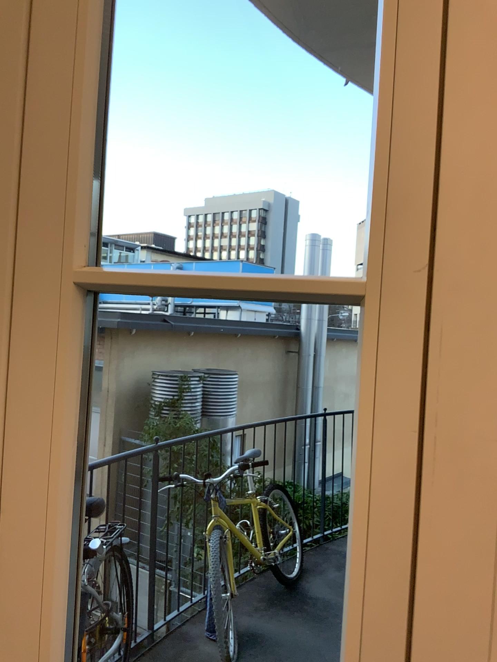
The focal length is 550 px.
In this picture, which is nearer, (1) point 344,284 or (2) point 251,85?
(1) point 344,284

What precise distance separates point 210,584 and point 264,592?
1.11 meters

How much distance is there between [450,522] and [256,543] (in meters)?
2.56

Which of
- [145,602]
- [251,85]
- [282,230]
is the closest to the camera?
[145,602]

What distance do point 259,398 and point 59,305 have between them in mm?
2224

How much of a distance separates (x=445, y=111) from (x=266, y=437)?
2447 mm

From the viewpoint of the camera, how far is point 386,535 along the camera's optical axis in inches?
23.8

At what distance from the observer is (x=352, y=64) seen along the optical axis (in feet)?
12.6

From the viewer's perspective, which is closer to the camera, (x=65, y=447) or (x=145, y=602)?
(x=65, y=447)

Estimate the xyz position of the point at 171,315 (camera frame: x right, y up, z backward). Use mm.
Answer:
(-249, 27, -1796)

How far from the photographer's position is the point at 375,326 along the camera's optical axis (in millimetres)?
607

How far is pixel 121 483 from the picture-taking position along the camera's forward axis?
1542 mm

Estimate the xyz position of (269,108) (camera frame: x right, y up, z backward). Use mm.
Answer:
(110, 1087, -2793)

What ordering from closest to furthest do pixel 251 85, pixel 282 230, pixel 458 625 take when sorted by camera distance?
pixel 458 625 < pixel 251 85 < pixel 282 230

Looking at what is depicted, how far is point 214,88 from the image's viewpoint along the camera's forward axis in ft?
6.75

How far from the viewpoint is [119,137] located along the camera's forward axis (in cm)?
142

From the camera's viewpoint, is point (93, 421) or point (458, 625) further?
point (93, 421)

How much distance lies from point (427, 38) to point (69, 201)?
1.52 feet

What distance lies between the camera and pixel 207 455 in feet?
7.32

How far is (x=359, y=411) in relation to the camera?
63cm

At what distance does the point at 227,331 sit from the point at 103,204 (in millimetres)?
1032

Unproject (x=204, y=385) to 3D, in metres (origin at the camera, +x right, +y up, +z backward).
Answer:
(-0.17, -0.24, -2.14)

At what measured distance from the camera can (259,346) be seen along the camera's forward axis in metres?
2.85
